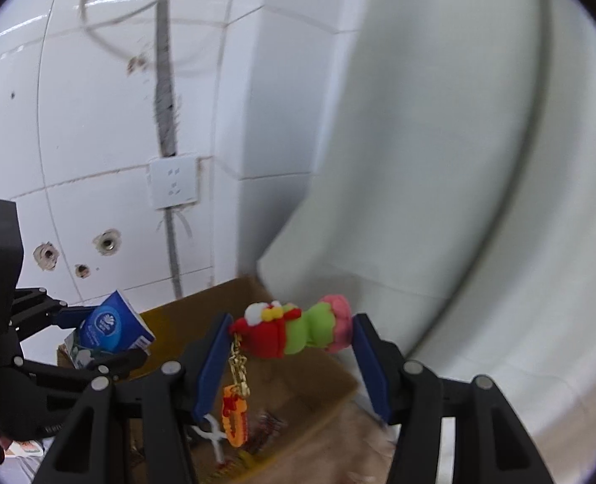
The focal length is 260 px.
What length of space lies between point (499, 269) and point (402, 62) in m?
0.176

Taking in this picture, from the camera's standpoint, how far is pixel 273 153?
35.8 centimetres

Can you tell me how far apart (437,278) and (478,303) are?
47 millimetres

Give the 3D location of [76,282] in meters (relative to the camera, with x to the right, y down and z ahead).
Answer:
(-0.410, 0.073, 0.344)

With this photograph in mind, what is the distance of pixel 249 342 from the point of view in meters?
0.105

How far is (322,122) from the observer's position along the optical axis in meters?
0.380

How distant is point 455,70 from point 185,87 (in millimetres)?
370

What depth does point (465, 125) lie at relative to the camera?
0.466 feet

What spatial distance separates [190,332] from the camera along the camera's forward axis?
362 mm

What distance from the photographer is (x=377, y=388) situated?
75 mm

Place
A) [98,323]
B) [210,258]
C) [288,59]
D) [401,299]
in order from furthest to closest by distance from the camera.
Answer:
[210,258]
[288,59]
[401,299]
[98,323]

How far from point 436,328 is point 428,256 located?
0.082m

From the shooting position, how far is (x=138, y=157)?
337mm

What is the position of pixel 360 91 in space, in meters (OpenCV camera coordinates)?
(0.051, -0.121, 0.179)

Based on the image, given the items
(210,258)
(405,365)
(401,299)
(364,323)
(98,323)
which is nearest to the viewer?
(405,365)

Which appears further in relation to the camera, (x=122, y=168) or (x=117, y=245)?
(x=117, y=245)

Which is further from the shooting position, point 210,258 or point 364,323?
point 210,258

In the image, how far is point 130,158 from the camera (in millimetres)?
328

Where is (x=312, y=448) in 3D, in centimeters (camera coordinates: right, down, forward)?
(2.5, 32.2, 30.8)

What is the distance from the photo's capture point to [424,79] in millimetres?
144

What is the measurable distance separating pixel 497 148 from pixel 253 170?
0.301m

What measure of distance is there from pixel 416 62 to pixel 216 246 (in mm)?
457

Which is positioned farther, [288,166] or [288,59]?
[288,166]
